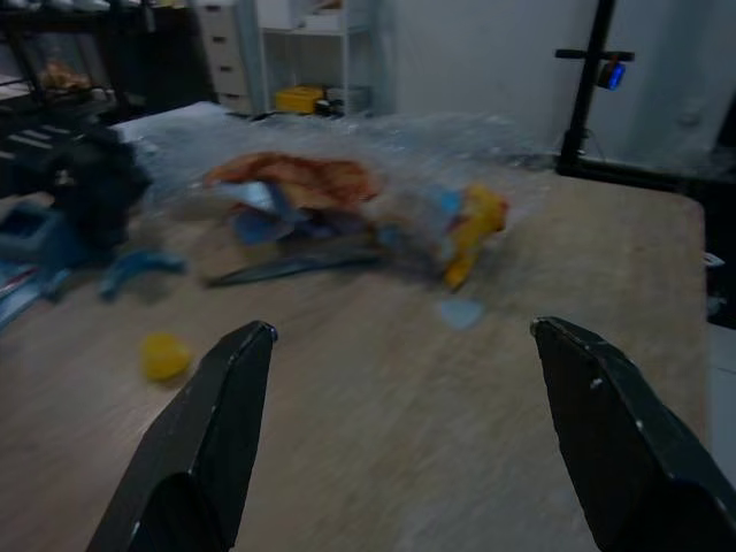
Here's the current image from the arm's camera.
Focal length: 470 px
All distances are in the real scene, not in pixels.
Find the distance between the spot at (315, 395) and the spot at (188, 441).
214 mm

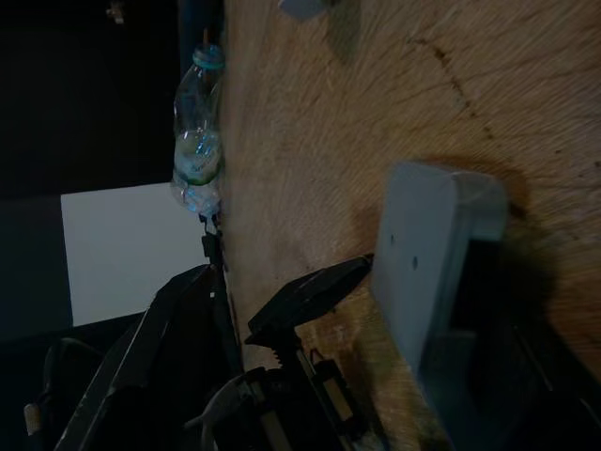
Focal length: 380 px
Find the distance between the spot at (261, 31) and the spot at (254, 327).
175 mm

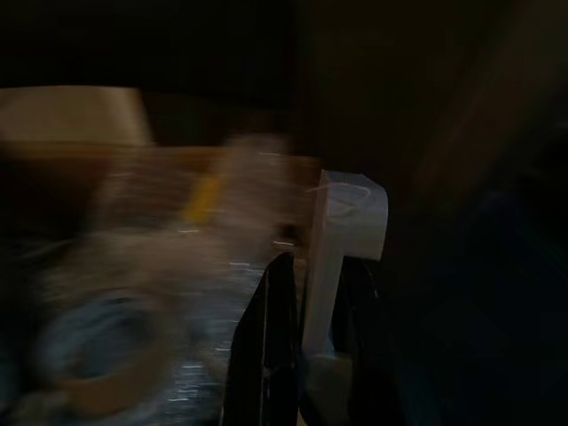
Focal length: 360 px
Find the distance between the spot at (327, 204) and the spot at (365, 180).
14 mm

